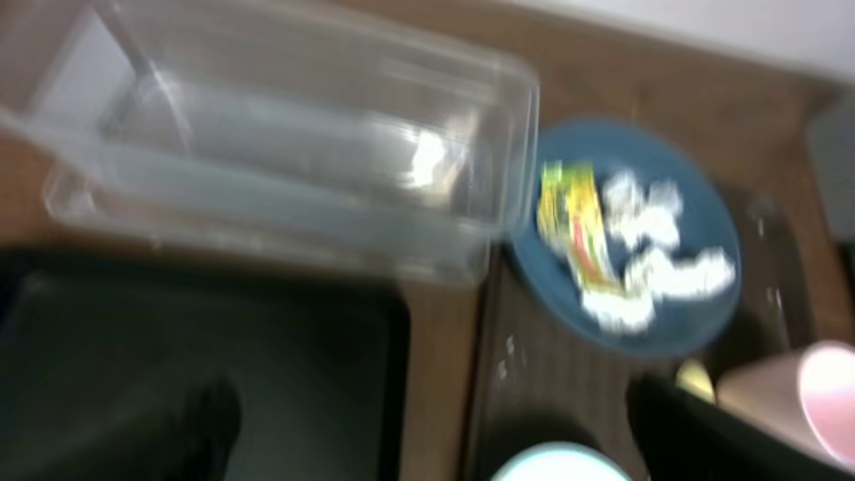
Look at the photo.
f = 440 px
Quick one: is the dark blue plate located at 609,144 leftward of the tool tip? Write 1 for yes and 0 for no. 0
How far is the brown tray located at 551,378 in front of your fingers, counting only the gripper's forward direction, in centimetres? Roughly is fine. Something like 18 cm.
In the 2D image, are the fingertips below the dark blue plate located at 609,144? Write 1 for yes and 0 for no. 1.
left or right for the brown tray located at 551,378 Right.
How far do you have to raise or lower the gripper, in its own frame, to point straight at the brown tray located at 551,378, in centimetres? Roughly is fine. Go 17 cm down.
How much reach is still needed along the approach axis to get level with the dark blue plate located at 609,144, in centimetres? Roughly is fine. It's 32 cm.
